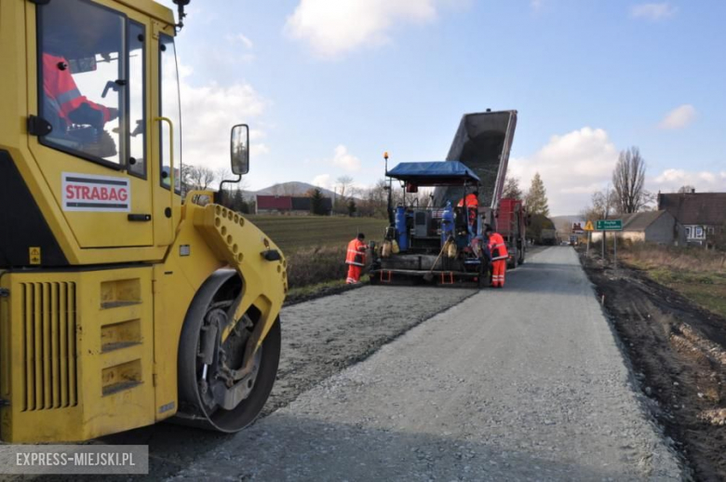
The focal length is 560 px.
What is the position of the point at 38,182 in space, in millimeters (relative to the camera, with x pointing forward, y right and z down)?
(2738, -1587, -285)

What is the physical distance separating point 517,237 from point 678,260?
566 inches

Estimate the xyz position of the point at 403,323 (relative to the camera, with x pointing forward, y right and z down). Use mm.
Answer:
(9172, 663, 1350)

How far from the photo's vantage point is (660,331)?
9.68m

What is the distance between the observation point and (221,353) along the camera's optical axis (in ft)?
13.0

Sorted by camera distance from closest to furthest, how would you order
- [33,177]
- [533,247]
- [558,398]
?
[33,177] → [558,398] → [533,247]

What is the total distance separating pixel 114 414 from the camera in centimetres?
308

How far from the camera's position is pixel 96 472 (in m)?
3.51

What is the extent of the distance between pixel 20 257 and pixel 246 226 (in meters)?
1.61

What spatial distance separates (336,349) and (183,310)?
3.77m

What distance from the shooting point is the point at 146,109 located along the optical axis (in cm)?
340

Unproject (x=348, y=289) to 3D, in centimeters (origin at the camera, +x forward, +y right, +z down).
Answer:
(1405, -36, 123)

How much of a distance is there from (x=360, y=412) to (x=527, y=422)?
1402 mm

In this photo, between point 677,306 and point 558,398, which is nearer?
point 558,398

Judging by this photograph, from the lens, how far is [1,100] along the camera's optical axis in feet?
8.73

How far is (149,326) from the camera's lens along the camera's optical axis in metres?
3.30

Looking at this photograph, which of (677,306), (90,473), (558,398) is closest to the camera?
(90,473)

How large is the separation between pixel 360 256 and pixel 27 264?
12.9 m

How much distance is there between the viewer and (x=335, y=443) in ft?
13.6

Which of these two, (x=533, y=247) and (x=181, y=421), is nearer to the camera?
(x=181, y=421)

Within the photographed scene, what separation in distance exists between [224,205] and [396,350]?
3562 millimetres

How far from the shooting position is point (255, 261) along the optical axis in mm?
4227

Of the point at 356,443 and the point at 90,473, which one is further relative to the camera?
the point at 356,443
